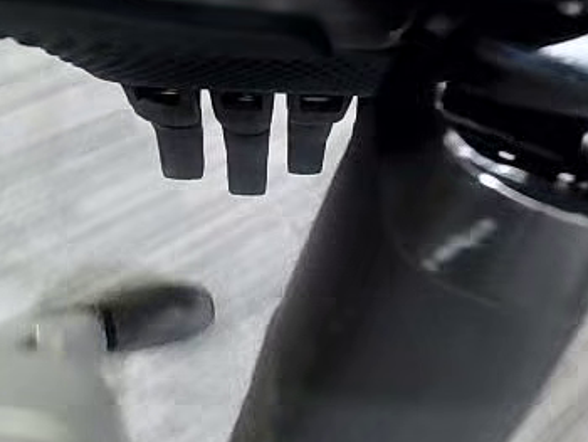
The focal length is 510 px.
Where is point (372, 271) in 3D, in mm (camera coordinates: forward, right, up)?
(64, 10, -6)

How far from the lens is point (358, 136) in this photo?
0.230 ft

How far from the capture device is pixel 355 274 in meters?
0.07

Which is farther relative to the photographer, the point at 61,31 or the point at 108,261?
the point at 108,261

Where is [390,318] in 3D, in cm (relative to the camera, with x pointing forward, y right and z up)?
(6.4, 1.2, -1.2)

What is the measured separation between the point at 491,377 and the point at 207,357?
1.751 feet

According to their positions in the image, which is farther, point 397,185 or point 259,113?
point 259,113

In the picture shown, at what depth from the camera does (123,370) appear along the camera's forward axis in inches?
21.34

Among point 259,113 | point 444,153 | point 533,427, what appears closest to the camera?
point 444,153

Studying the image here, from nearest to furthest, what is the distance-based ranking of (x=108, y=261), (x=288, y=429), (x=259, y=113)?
(x=288, y=429) → (x=259, y=113) → (x=108, y=261)

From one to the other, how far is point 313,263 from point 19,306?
0.53 meters

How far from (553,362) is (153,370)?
0.54 m

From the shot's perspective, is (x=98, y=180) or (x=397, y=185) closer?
(x=397, y=185)

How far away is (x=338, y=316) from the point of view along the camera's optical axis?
0.228ft

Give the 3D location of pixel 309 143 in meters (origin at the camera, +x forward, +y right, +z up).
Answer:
(0.155, 0.005, 0.024)

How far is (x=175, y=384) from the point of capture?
55.5 cm

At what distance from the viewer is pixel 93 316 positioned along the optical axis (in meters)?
0.53

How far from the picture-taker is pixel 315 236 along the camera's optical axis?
0.255ft

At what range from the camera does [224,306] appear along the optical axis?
0.58m

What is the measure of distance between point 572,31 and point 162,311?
523 millimetres

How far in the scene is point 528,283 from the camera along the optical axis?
5.7cm

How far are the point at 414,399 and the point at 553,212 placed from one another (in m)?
0.03

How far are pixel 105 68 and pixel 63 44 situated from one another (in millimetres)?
11
